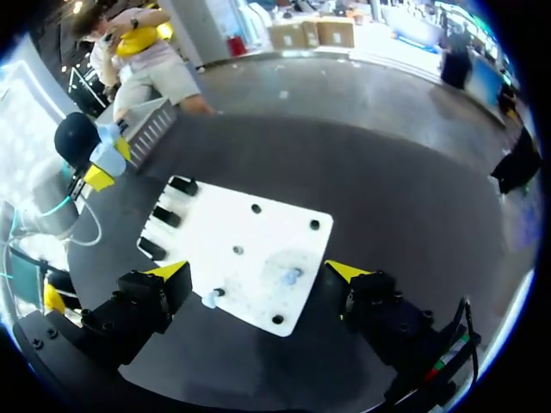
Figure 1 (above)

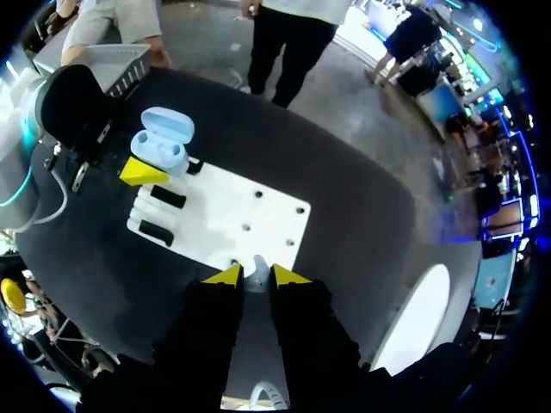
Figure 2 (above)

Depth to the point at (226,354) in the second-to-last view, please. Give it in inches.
6.6
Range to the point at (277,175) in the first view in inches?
10.5
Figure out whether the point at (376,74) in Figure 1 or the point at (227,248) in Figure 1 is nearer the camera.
point at (227,248) in Figure 1
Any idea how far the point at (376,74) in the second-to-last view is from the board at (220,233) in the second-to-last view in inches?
90.6
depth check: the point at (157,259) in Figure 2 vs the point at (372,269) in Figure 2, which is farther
point at (372,269) in Figure 2
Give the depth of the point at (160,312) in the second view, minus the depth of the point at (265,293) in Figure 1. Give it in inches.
1.8
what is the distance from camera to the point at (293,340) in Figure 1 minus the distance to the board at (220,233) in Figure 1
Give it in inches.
-3.2
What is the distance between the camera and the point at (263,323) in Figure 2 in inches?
11.0
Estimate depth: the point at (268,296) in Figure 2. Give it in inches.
11.4
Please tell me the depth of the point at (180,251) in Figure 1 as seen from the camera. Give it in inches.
9.8
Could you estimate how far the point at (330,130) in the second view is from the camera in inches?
46.8
